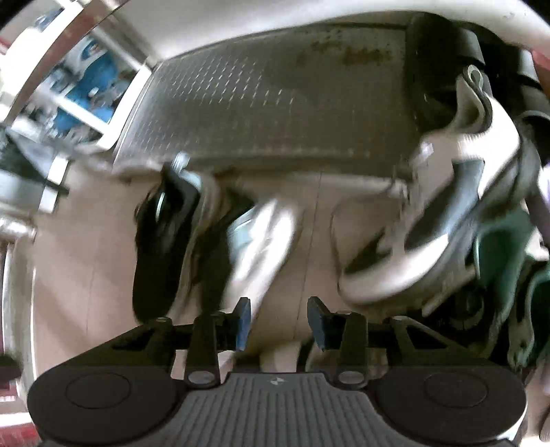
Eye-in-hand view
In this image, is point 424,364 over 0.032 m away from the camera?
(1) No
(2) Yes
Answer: 2
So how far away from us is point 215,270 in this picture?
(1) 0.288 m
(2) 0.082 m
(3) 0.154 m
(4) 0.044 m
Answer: 1
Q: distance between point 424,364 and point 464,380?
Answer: 0.013 m
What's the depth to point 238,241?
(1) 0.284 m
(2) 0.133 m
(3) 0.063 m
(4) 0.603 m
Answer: 1
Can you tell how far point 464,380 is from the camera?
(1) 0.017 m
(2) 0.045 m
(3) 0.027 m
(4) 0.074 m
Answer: 2
